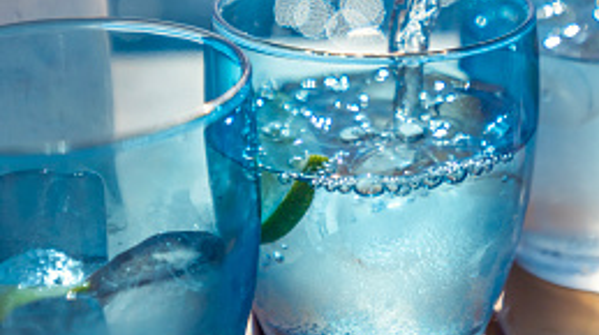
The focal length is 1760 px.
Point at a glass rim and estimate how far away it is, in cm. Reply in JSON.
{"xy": [366, 54], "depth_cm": 41.3}
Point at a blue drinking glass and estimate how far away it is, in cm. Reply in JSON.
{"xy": [382, 169], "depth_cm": 43.1}
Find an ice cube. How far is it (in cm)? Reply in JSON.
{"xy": [165, 326], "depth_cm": 37.6}
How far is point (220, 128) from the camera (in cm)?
38.1
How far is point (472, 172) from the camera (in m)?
0.431
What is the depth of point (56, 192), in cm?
37.1
